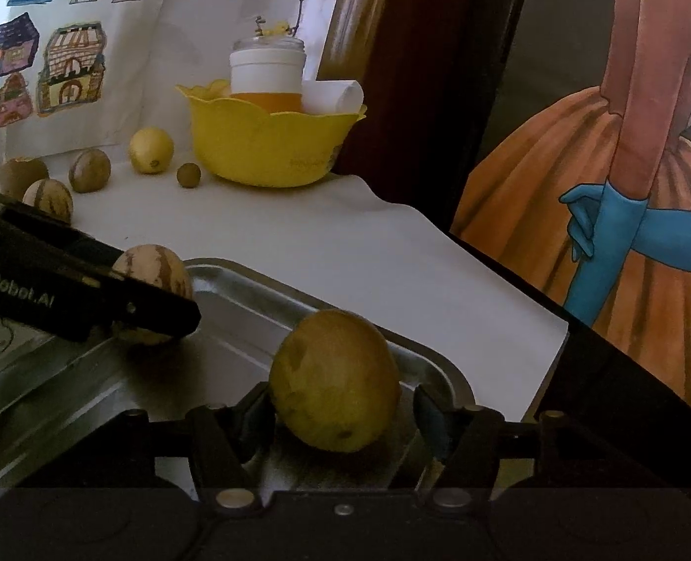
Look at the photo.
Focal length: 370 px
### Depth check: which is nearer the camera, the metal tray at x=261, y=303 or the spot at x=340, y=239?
metal tray

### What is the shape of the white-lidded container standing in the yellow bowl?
Cylindrical

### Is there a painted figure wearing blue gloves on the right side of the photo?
Yes, there is.

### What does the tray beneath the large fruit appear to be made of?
Shiny metal

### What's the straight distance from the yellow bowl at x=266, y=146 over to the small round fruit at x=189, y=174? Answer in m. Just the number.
0.09

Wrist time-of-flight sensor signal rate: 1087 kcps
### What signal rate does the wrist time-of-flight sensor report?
The wrist time-of-flight sensor reports a signal rate of 1087 kcps.

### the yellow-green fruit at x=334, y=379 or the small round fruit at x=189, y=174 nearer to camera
yellow-green fruit

